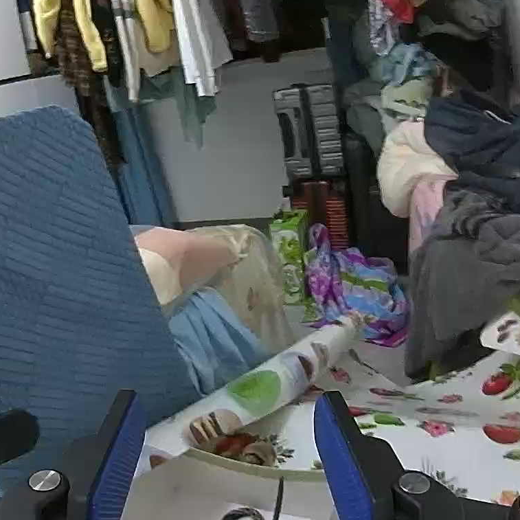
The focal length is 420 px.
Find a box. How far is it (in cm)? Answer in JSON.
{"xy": [290, 225], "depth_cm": 156.2}
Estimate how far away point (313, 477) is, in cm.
39.1
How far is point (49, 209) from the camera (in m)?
0.460
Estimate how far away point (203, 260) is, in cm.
75.1
